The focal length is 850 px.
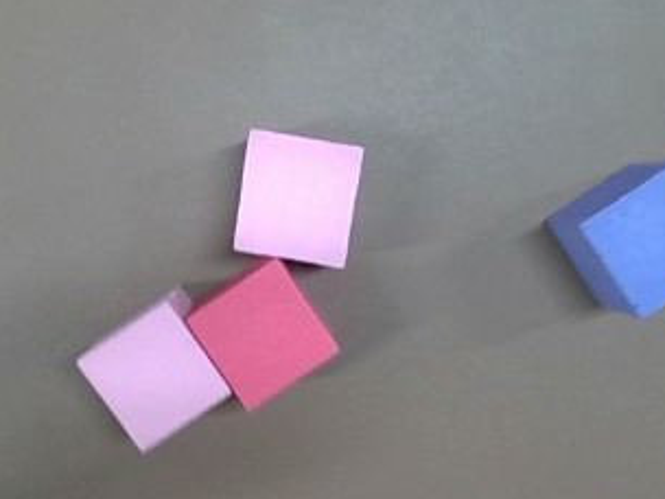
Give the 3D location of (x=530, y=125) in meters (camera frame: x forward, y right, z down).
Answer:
(0.499, 0.113, -0.070)

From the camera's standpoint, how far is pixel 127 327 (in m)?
0.435

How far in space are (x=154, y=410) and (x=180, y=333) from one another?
0.142ft

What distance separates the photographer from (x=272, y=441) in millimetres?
506

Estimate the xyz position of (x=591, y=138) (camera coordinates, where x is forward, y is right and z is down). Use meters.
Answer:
(0.502, 0.148, -0.063)

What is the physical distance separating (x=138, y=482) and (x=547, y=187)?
0.987ft

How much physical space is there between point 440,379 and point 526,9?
0.218 m

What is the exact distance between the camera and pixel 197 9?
484mm

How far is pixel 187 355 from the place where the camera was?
0.438 meters

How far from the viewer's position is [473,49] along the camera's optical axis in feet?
1.621

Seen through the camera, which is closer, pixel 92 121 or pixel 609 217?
pixel 609 217

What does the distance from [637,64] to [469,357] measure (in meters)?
0.193

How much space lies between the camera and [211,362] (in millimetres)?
440

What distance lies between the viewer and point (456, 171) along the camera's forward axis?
1.636 ft

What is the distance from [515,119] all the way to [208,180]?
0.179 metres

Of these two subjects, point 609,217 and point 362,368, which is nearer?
point 609,217

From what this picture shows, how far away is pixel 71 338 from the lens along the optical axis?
1.620ft

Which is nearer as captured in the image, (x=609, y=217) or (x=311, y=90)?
(x=609, y=217)

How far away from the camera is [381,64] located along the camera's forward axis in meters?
0.492

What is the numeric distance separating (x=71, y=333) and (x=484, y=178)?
259 mm

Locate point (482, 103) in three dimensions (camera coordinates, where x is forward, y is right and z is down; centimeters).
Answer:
(49.7, 8.5, -8.2)
